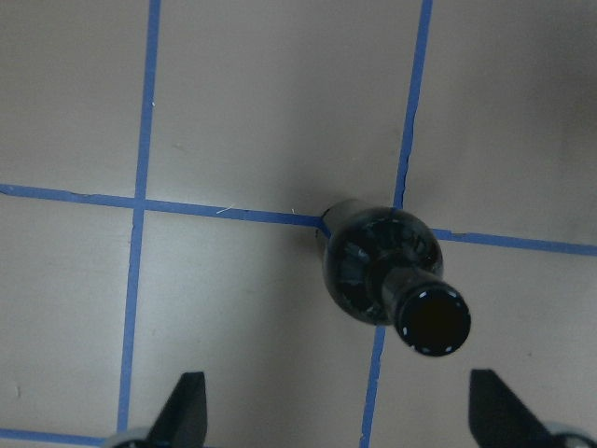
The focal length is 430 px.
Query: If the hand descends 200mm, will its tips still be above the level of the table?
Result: Yes.
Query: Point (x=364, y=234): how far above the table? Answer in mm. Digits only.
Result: 159
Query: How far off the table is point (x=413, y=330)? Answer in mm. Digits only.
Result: 248
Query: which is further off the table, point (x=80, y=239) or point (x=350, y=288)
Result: point (x=350, y=288)
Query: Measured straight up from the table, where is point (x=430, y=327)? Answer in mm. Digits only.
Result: 248
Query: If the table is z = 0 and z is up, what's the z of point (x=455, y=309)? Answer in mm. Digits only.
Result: 249
